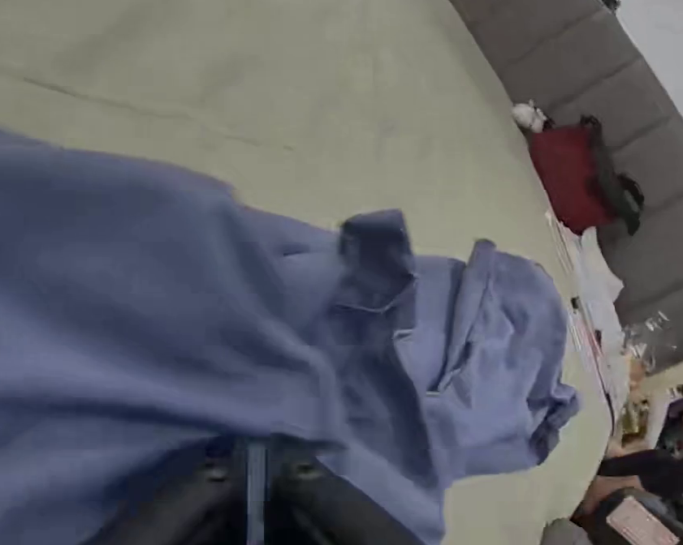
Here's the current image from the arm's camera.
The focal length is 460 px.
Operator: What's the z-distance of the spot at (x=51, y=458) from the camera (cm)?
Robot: 9.4
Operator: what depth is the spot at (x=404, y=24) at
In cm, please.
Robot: 59.7
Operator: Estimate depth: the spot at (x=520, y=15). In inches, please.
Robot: 40.3
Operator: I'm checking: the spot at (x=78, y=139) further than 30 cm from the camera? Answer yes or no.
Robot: no
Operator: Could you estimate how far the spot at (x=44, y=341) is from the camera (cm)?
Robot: 10.0
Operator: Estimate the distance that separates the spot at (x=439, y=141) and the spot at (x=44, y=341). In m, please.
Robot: 0.429
